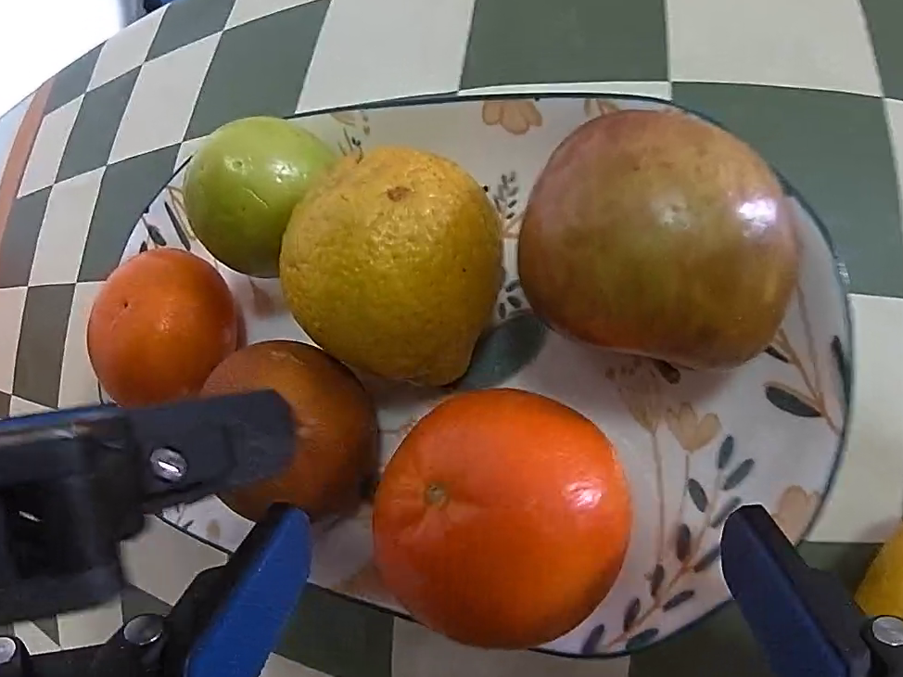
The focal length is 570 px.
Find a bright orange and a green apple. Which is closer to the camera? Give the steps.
Bright orange: at (505, 501), depth ~ 11.0 cm
Green apple: at (252, 170), depth ~ 14.8 cm
Depths: 11.0 < 14.8
Closer to the camera: bright orange
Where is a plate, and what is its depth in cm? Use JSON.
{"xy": [705, 446], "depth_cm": 15.1}
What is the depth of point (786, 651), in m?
0.08
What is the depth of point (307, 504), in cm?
15.0
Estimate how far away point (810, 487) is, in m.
0.12
